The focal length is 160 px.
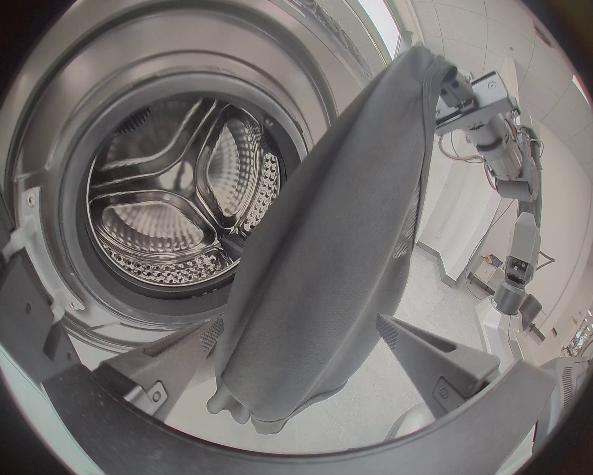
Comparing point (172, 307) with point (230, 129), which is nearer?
point (172, 307)

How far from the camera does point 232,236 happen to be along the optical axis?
510 mm

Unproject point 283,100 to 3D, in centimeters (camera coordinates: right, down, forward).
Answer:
(-1.4, -15.1, 14.3)

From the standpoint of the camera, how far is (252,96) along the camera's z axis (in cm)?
11.8

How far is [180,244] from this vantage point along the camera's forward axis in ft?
1.362

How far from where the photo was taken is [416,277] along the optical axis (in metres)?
1.250

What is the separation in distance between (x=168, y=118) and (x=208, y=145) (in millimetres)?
119

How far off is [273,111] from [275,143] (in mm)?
60

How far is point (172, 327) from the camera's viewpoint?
0.177m

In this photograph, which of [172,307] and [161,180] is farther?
[161,180]

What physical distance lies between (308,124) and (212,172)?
1.043 feet

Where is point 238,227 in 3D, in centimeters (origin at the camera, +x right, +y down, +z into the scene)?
(-20.2, -3.5, 54.4)

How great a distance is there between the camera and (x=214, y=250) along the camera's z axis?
19.61 inches

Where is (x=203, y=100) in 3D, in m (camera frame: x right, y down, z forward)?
(-0.223, -0.332, 0.279)

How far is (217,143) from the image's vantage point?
0.358 meters

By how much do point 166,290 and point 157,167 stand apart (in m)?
0.272

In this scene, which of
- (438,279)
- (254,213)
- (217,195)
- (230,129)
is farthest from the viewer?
(438,279)

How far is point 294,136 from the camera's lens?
0.578 feet

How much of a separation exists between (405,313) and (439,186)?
1879 mm

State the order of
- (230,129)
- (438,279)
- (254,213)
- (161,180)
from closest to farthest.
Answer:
(161,180), (230,129), (254,213), (438,279)

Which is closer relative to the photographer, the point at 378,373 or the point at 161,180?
the point at 161,180

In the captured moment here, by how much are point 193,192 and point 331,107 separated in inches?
14.73

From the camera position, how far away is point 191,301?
0.233 m
